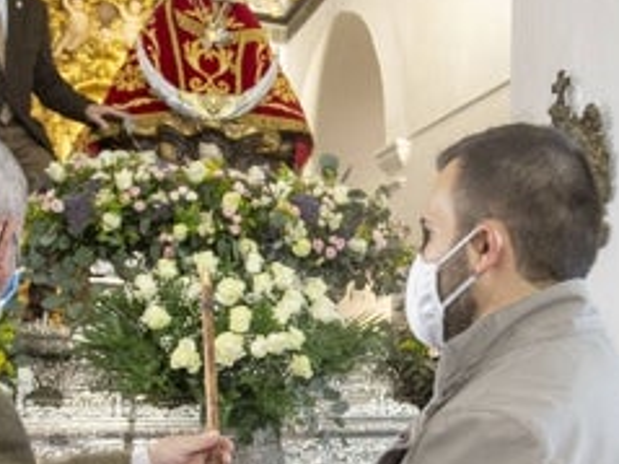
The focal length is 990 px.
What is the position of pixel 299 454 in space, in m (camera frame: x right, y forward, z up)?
(-0.04, 3.47, -0.79)

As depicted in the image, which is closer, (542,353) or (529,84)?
(542,353)

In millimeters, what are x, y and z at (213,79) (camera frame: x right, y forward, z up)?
(-481, 5214, 772)

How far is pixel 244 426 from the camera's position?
3248 mm

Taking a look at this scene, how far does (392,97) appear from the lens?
30.3 ft

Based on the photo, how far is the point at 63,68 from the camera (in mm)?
10833

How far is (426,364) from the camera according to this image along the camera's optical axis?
3.87 metres

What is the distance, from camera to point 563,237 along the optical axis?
157 centimetres

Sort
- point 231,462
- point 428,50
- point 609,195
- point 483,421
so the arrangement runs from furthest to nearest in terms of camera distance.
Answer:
point 428,50
point 609,195
point 231,462
point 483,421

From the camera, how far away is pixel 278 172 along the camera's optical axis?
4.06 meters

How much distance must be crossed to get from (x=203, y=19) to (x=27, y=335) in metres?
2.43

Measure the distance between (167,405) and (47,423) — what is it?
41 cm

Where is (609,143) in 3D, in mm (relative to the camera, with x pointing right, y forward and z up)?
(1150, 3757, 335)

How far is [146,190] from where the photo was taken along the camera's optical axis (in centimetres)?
375

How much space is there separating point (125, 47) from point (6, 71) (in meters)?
6.23

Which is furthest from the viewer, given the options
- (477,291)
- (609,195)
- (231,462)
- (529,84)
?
(529,84)

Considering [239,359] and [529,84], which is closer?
[239,359]

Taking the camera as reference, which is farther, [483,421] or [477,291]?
[477,291]

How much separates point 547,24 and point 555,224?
297 cm

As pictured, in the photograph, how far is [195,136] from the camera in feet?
16.7

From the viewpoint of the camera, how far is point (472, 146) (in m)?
1.66

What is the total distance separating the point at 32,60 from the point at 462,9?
3.77 meters

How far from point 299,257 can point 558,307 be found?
235cm
